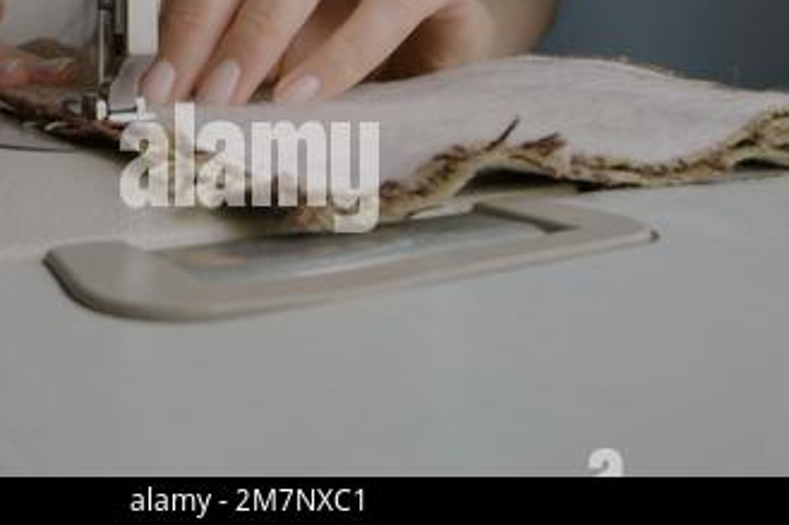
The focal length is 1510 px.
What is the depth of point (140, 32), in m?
0.496
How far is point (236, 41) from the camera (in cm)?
58.4
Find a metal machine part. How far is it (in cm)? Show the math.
Pixel: (332, 262)
Endpoints: (68, 291), (648, 228)
Apparent span = sqrt((648 - 68)**2 + (291 - 228)**2) = 583 px
Real span ~ 15.0 cm
Depth = focal length * real span / apparent span = 1510 * 15.0 / 583 = 38.9 cm
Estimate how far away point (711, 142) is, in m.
0.491
